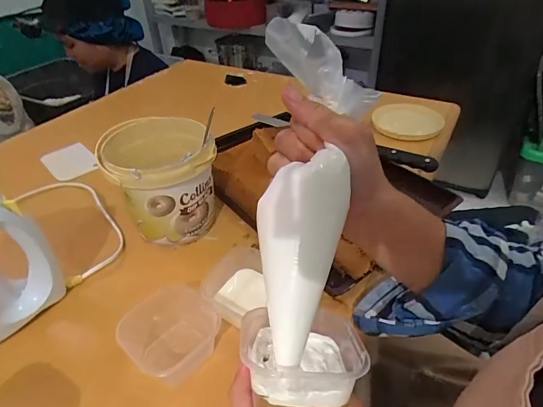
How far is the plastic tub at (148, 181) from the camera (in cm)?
46.7
